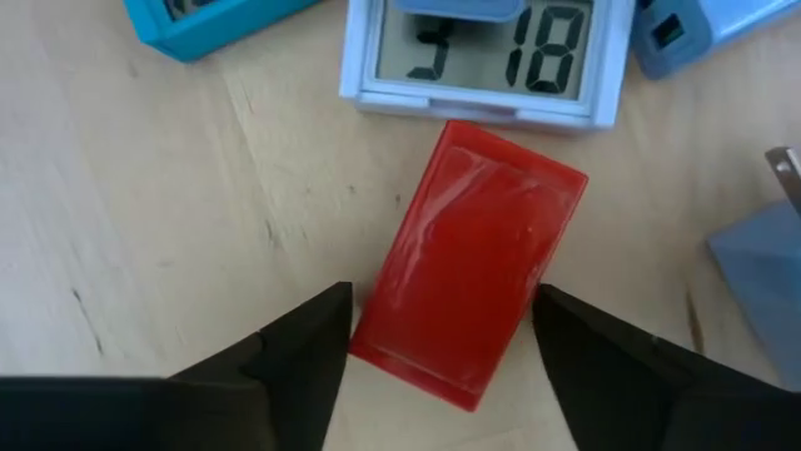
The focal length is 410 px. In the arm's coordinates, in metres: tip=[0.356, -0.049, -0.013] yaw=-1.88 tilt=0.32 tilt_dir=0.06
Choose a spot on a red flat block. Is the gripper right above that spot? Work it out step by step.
Red flat block: pixel (473, 256)
Spot straight below the gripper: (441, 300)
Gap right in the picture ≈ 0.007 m
Gap up in the picture ≈ 0.015 m
Picture right, in the arm's axes = (cos(yaw), sin(yaw)) = (cos(-1.88), sin(-1.88)) = (-0.304, -0.953)
Picture up, in the arm's axes = (-sin(yaw), cos(yaw)) = (0.953, -0.304)
Move = gap right · picture right + gap up · picture up = 0.007 · (-0.304, -0.953) + 0.015 · (0.953, -0.304) = (0.012, -0.011) m
Goal = tip + move = (0.356, -0.049) + (0.012, -0.011) = (0.368, -0.060) m
Length of the move = √(0.012² + (-0.011)²) = 0.016 m
Lined up (within 0.02 m)? 0.016 < 0.02, so yes
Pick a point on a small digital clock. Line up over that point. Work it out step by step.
Small digital clock: pixel (486, 53)
Spot straight below the gripper: (441, 300)
Gap right in the picture ≈ 0.010 m
Gap up in the picture ≈ 0.058 m
Picture right, in the arm's axes = (cos(yaw), sin(yaw)) = (cos(-1.88), sin(-1.88)) = (-0.304, -0.953)
Picture up, in the arm's axes = (-sin(yaw), cos(yaw)) = (0.953, -0.304)
Move = gap right · picture right + gap up · picture up = 0.010 · (-0.304, -0.953) + 0.058 · (0.953, -0.304) = (0.052, -0.027) m
Goal = tip + move = (0.356, -0.049) + (0.052, -0.027) = (0.408, -0.076) m
Length of the move = √(0.052² + (-0.027)²) = 0.059 m
Lined up to begin with (within 0.02 m)? 0.059 ≥ 0.02, so no
